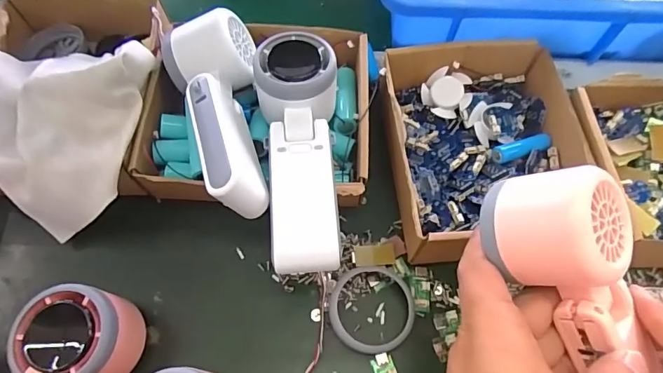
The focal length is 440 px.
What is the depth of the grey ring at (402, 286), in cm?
30.8
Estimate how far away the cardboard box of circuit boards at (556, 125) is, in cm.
35.1
